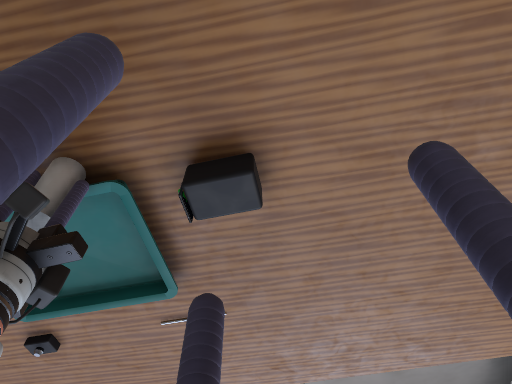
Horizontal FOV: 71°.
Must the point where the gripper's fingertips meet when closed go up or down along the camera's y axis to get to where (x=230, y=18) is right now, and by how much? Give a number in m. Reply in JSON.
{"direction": "up", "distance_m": 0.179}

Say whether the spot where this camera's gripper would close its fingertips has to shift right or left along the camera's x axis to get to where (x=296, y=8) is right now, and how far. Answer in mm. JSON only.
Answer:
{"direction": "right", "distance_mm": 45}

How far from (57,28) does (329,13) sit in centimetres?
28.5

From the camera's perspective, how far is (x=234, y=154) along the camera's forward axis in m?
0.465

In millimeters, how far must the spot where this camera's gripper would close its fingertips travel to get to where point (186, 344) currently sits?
69

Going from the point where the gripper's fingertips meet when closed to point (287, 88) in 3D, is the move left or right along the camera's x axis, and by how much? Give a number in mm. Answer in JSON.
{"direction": "right", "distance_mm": 39}

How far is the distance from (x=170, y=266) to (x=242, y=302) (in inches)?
5.63

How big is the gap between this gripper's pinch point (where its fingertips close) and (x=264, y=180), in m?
0.348

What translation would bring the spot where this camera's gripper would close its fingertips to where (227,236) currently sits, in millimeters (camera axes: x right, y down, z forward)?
(-40, 68, 401)

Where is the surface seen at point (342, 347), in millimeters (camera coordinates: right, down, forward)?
(168, 302, 703)

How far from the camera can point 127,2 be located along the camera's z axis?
1.205 ft

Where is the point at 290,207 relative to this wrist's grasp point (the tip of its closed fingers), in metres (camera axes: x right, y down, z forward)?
(0.052, 0.024, 0.373)

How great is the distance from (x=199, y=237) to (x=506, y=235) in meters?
0.482

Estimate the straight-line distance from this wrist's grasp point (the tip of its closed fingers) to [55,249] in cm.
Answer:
27.0

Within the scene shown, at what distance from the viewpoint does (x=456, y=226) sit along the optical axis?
0.099 metres

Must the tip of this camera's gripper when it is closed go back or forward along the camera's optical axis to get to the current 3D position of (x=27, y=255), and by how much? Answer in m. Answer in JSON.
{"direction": "forward", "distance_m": 0.194}

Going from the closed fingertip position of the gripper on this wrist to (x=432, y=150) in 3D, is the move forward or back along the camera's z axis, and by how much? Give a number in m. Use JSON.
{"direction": "back", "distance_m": 0.021}

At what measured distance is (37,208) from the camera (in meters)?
0.303

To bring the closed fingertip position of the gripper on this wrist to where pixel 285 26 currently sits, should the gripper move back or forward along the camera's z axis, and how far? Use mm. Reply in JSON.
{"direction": "forward", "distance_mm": 241}

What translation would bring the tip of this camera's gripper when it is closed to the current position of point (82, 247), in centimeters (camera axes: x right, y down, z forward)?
(-16.2, 5.5, 20.4)
